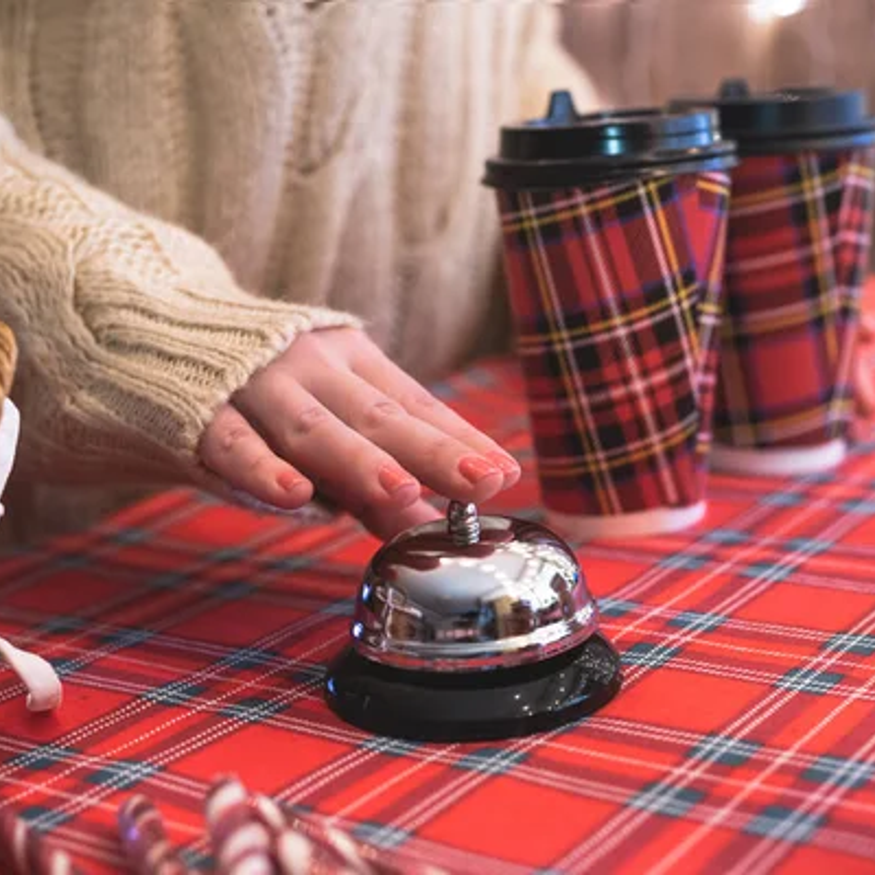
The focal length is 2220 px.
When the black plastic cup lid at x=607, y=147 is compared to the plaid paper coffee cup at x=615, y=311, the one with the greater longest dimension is the plaid paper coffee cup.
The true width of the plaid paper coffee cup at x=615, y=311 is 0.073 metres.
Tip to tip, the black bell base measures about 0.085 metres.
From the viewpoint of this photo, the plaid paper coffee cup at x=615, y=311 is 0.795 metres away.
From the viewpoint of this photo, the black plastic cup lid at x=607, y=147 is 0.777 metres away.
